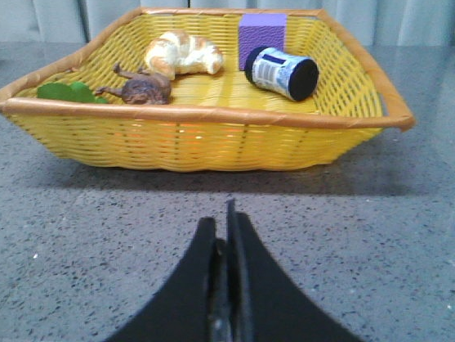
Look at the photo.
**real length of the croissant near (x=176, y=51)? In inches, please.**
~3.8 inches

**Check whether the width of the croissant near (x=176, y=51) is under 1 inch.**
no

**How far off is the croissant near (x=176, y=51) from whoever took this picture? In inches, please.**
~19.7 inches

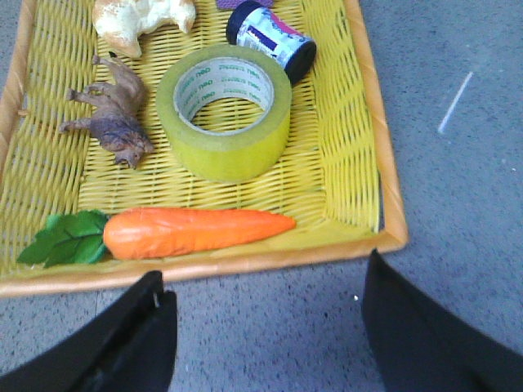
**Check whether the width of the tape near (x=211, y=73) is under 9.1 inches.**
yes

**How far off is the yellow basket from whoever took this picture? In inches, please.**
~13.0 inches

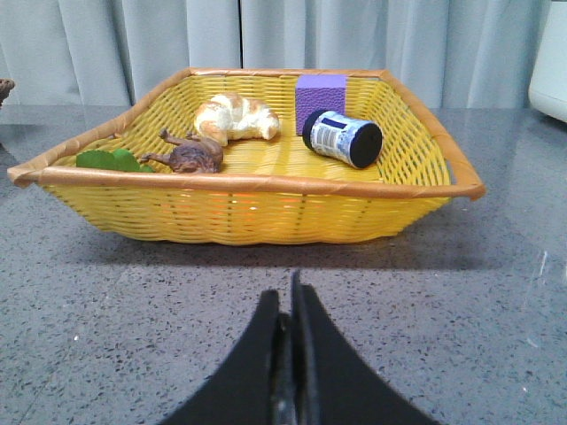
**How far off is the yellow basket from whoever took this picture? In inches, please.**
~10.1 inches

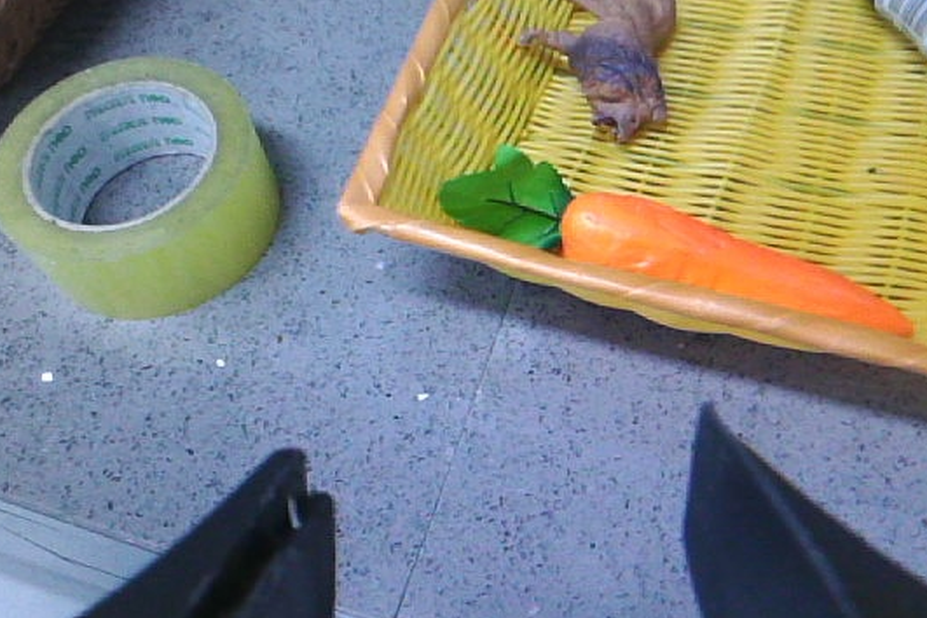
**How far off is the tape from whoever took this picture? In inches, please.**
~15.6 inches

